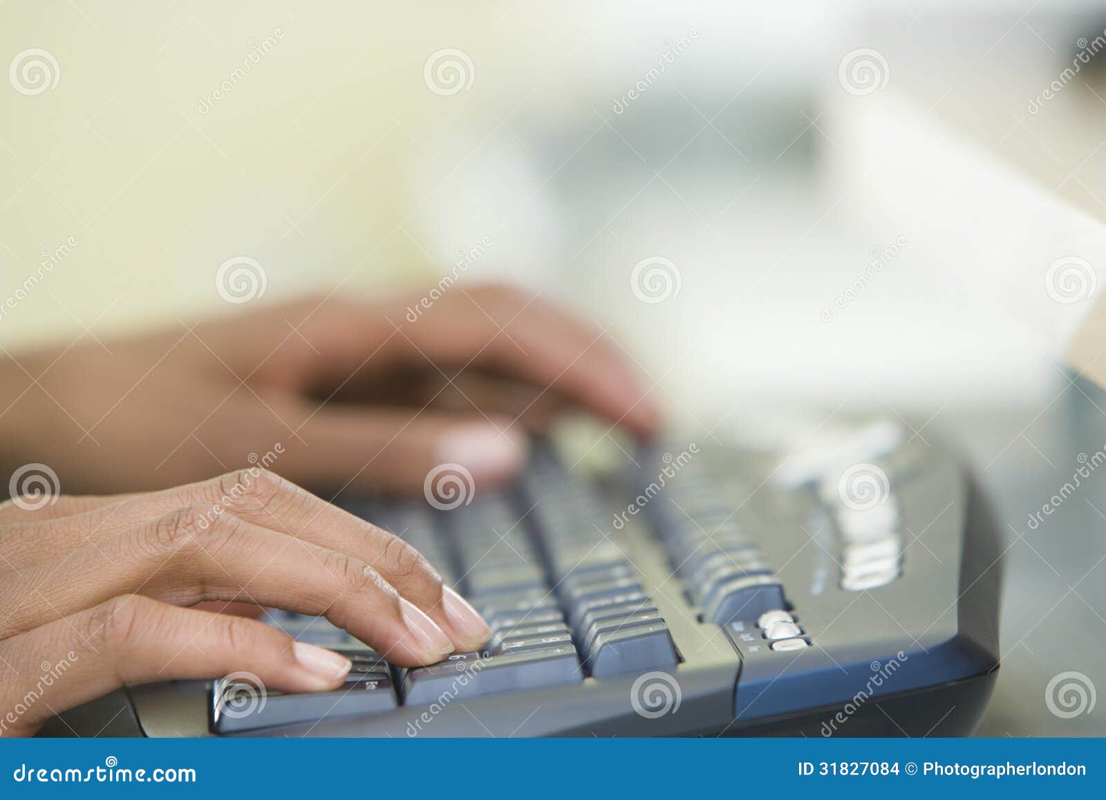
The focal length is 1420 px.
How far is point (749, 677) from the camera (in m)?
0.28
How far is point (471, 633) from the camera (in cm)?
29.8
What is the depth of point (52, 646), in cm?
28.9
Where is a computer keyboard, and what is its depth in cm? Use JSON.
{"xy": [675, 606], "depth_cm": 31.3}
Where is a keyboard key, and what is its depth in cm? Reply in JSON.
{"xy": [492, 674], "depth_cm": 28.3}
